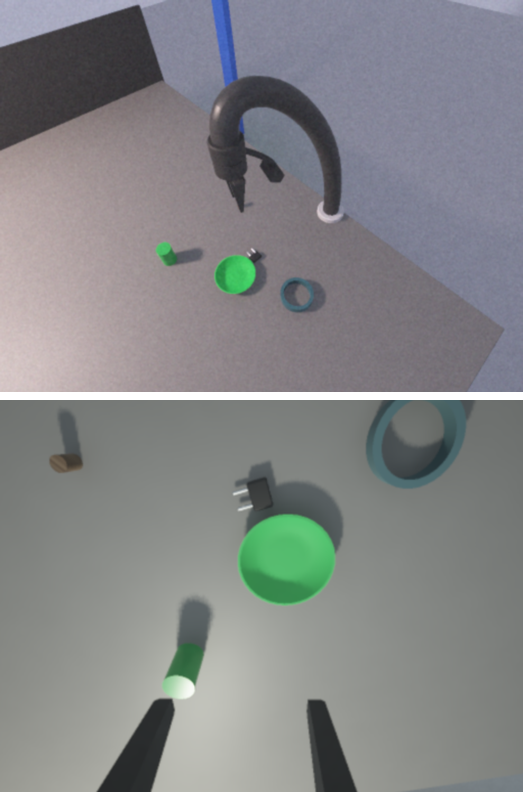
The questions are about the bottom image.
Operator: How far does the camera sit from the point at (14,785)? No need to be exact. Tell me briefly.
Robot: 67 centimetres.
Operator: Work out whether the bowl at (286,559) or the point at (136,632) is the more distant one. Tell me briefly.
Robot: The farther one is the point at (136,632).
Operator: Could you estimate how far the plug at (257,494) is from the camera? No need to be exact. Tell me briefly.
Robot: I'd estimate 33 centimetres.
Operator: Say the depth of the cylinder at (66,463). No need to be exact. Tell me briefly.
Robot: Depth: 30 centimetres.
Operator: The point at (171,777) vs the point at (137,456): how much deeper into the scene is the first? No need to be exact. Tell me briefly.
Robot: The point at (171,777) sits 32 centimetres further back.
Operator: Range to the point at (298,717)? No need to be exact. Tell me briefly.
Robot: I'd estimate 54 centimetres.
Operator: camera to the point at (184,520) longer than camera to the point at (424,727)? Return a boolean.
Robot: false
Operator: What's the distance between the plug at (257,494) and the point at (137,456)? No need to be exact. Tell me briefly.
Robot: That's roughly 14 centimetres.
